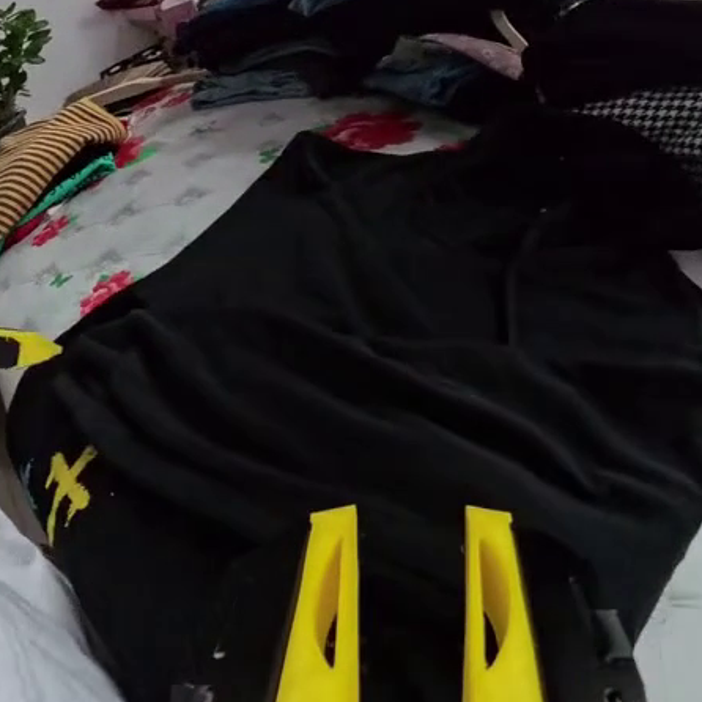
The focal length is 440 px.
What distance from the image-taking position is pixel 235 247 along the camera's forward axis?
18.58 inches

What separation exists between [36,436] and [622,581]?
1.703ft

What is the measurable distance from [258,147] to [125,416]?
1.637 ft

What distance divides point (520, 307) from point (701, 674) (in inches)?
12.14

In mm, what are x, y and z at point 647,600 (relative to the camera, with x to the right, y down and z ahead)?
(182, 135, 197)

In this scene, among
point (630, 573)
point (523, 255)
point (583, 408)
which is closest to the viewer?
point (630, 573)

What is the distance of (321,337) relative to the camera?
0.35 m

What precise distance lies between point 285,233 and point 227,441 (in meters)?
0.24

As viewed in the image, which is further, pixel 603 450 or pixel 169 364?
pixel 169 364

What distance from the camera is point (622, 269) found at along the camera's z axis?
14.57 inches

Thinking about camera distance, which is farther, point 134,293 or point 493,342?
point 134,293

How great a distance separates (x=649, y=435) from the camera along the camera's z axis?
272 millimetres

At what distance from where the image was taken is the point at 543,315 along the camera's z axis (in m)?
0.35

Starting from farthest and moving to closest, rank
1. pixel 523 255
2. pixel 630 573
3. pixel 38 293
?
1. pixel 38 293
2. pixel 523 255
3. pixel 630 573

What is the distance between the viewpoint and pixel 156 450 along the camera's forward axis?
13.09 inches

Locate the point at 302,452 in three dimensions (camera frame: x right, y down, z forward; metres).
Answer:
(-0.033, 0.068, 0.298)

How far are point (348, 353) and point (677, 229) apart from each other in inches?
12.76

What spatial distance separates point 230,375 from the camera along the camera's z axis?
357 mm

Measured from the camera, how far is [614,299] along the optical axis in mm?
354

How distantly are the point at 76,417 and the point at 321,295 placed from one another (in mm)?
247

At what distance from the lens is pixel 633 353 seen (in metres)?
0.32

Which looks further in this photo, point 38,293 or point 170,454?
point 38,293

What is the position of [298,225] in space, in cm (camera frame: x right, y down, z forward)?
(-5.5, -13.3, 47.3)
